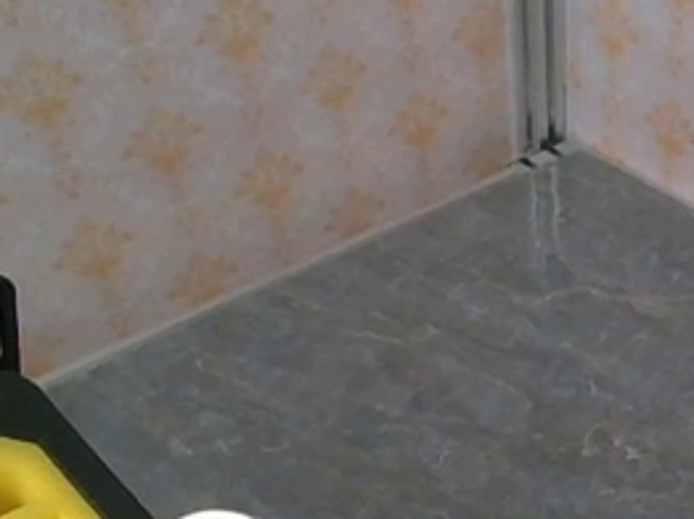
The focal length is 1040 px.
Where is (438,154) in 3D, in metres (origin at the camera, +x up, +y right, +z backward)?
(0.090, 0.081, -0.919)

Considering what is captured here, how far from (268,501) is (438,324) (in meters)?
0.183

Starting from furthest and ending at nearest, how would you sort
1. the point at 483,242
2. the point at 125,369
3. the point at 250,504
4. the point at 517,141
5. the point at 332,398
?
1. the point at 517,141
2. the point at 483,242
3. the point at 125,369
4. the point at 332,398
5. the point at 250,504

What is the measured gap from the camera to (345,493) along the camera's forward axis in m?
0.588

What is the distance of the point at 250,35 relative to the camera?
0.785 meters

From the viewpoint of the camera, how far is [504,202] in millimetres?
826

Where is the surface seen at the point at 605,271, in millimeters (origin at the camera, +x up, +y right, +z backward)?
(-8, 185, -730)

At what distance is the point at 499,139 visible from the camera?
94.6cm

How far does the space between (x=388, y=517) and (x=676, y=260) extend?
30.4 centimetres

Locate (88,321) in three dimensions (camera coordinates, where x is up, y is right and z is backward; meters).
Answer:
(-0.049, -0.192, -0.812)

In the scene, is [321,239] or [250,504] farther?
[321,239]

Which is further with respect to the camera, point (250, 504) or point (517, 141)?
point (517, 141)

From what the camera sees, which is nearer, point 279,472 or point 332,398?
point 279,472

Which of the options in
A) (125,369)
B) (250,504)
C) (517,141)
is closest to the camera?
(250,504)

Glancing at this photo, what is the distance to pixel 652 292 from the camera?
70.0 centimetres

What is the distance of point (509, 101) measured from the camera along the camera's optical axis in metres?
0.935

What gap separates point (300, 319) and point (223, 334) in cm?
5.4

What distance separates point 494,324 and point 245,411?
0.175 meters

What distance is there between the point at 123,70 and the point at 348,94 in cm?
18.2

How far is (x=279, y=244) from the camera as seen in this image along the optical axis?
0.872 metres

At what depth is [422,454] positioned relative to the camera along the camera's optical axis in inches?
23.81

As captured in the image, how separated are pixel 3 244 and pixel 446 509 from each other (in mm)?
375

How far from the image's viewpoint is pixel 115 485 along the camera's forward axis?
149 millimetres
